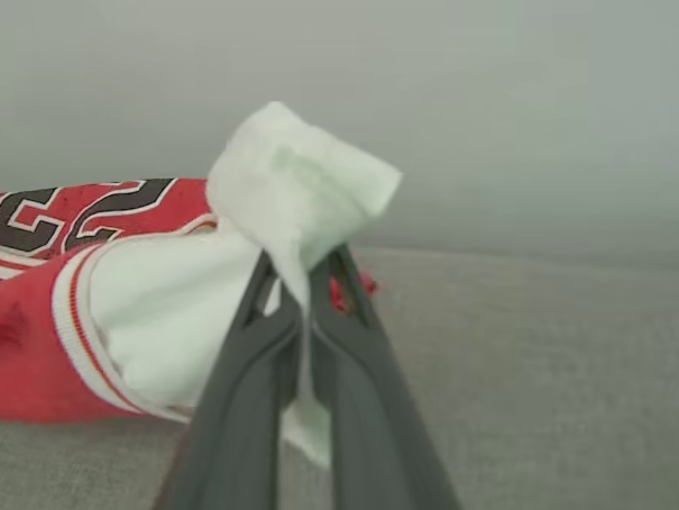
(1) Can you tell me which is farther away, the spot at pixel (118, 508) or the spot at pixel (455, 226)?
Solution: the spot at pixel (455, 226)
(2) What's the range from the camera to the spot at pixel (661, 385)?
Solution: 9.5 inches
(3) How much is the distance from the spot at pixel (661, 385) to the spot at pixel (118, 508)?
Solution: 8.9 inches
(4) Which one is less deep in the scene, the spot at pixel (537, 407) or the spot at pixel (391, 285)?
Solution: the spot at pixel (537, 407)
